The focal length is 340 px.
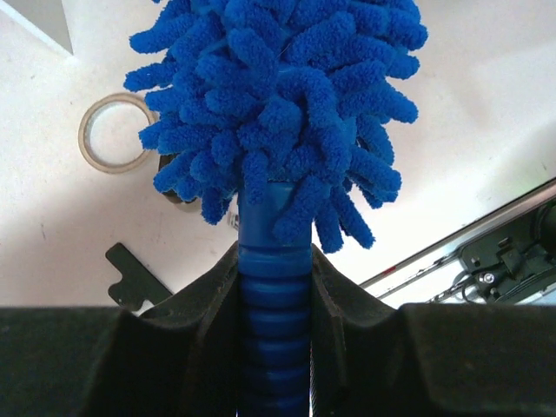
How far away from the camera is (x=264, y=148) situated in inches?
3.95

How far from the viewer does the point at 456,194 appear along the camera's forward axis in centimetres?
35.3

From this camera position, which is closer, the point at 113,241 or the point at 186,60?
the point at 186,60

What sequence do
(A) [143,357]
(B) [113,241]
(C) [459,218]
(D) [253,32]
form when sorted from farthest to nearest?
(B) [113,241]
(C) [459,218]
(D) [253,32]
(A) [143,357]

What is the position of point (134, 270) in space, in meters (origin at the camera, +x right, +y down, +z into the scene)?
(-0.155, 0.067, 0.365)

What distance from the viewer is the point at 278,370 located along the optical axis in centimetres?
10.7

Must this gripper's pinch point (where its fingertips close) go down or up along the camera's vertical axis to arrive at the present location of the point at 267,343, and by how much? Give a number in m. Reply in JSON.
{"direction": "down", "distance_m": 0.025}

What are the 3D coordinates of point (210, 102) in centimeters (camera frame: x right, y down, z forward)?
(-1.9, -2.9, 9.4)

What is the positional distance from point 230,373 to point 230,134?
67 mm

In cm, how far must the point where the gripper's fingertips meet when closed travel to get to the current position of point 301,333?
4.6

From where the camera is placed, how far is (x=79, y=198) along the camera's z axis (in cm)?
38.6

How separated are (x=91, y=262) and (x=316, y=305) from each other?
358mm

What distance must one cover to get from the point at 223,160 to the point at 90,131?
0.363 metres

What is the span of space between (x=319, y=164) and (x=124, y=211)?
0.334m

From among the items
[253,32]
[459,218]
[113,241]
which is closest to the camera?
[253,32]

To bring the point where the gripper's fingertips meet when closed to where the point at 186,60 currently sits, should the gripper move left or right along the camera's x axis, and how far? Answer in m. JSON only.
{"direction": "left", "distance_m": 0.026}

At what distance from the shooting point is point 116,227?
0.379 metres

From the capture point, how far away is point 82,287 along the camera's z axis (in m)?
0.376

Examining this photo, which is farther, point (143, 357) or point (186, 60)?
point (186, 60)

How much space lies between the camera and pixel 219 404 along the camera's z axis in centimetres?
7.8

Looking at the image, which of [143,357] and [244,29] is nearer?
[143,357]

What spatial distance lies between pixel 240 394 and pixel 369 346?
0.080 metres

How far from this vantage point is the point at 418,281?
0.348m

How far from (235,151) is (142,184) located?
1.030 ft

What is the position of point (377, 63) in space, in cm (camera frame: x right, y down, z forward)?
(2.8, -4.1, 9.6)

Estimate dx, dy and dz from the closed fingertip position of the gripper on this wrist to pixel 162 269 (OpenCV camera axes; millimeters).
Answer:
(-124, 49, 221)

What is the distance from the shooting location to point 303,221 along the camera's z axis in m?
0.105
